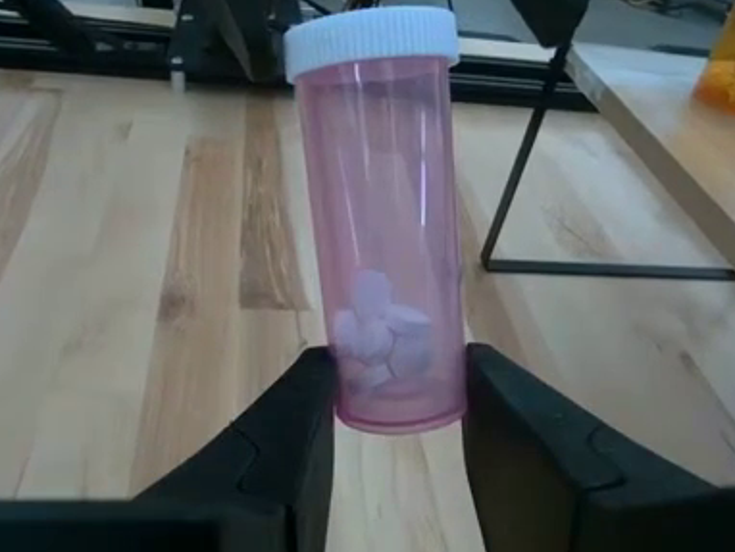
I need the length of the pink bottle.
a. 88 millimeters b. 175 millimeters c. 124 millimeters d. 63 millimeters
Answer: d. 63 millimeters
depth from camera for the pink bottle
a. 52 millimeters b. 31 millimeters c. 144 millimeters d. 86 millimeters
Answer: d. 86 millimeters
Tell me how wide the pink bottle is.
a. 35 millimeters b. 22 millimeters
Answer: b. 22 millimeters
